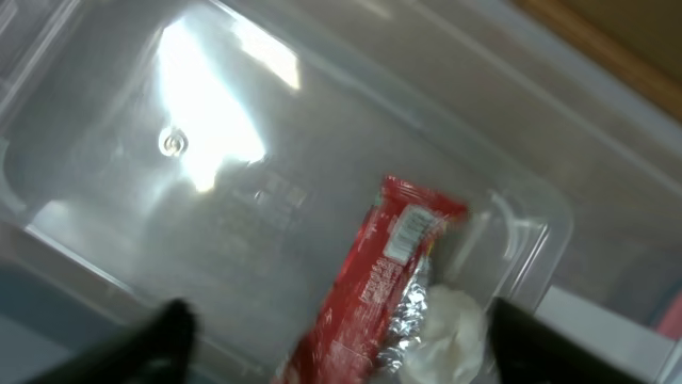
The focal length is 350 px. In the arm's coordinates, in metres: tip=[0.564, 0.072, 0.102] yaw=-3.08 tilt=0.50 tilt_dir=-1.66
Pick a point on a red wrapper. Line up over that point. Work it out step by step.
Red wrapper: at (410, 213)
Spot straight below the gripper: (325, 259)
Error right in the image ≈ 0.044 m
Error up in the image ≈ 0.026 m
Image right, in the arm's axes = (cos(yaw), sin(yaw)) = (cos(-3.08), sin(-3.08)) = (-0.998, -0.062)
Image up, in the arm's axes = (-sin(yaw), cos(yaw)) = (0.062, -0.998)
Move = error right * image right + error up * image up = 0.044 * (-0.998, -0.062) + 0.026 * (0.062, -0.998) = (-0.042, -0.029) m
Target = tip + move = (0.564, 0.072) + (-0.042, -0.029) = (0.522, 0.043) m
Length of the move = sqrt((-0.042)^2 + (-0.029)^2) = 0.051 m
Lined up to begin with (within 0.02 m)? 0.051 >= 0.02, so no
